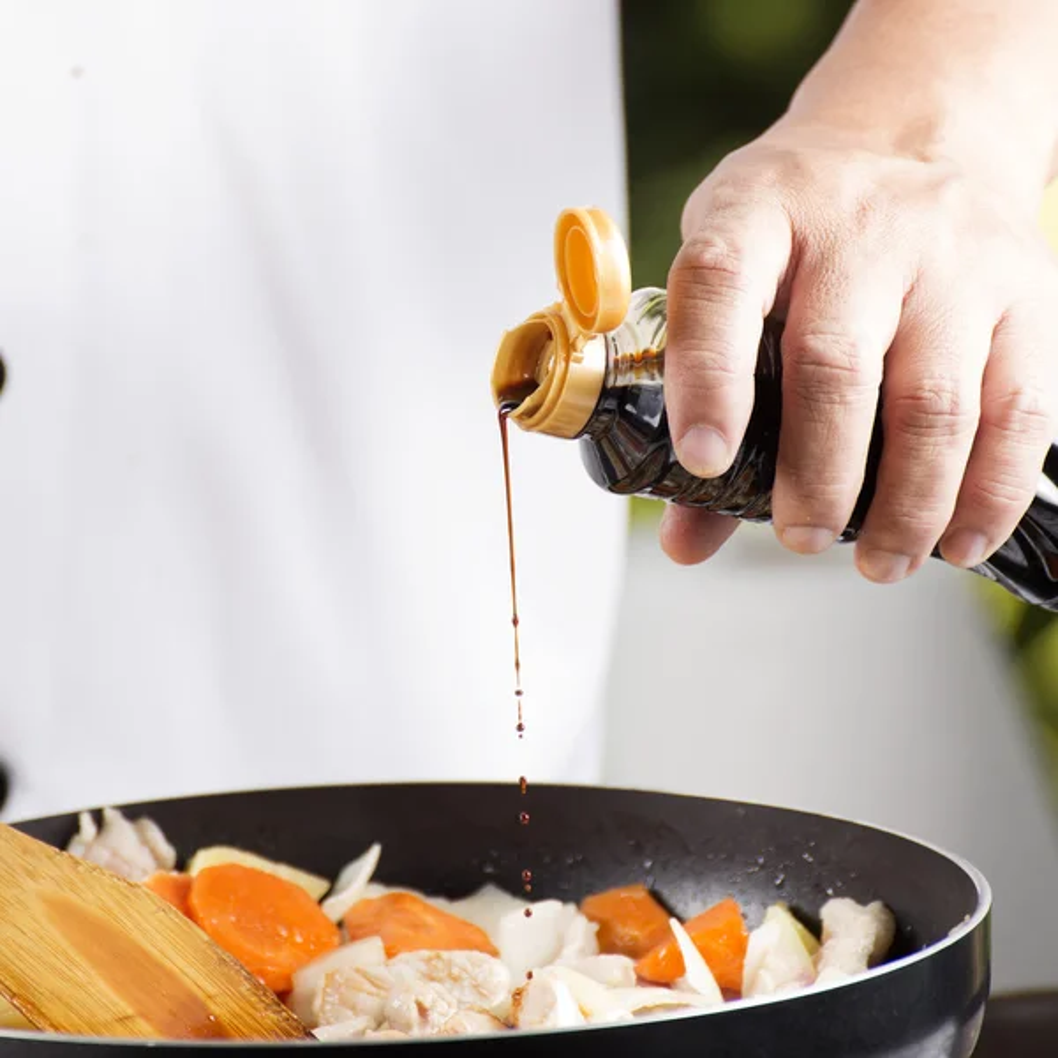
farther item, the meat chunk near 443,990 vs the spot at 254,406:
the spot at 254,406
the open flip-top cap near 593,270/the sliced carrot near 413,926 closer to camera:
the open flip-top cap
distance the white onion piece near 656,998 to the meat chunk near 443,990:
2 in
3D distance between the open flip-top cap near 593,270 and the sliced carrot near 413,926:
9 in
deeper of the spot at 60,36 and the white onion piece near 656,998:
the spot at 60,36
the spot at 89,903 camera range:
21 in
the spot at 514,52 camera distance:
31 in
